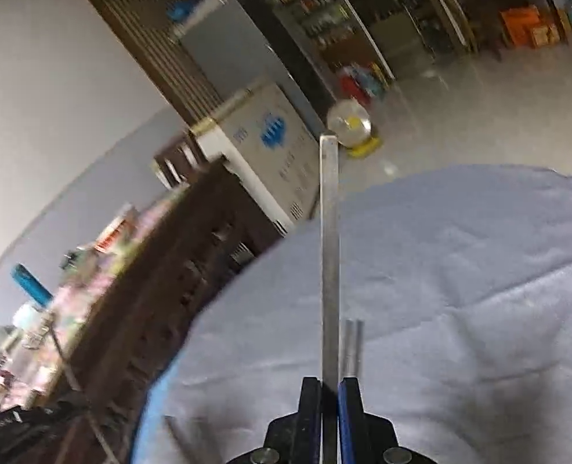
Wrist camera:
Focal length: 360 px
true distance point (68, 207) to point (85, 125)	52 cm
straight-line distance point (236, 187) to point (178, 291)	40 cm
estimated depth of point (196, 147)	142 cm
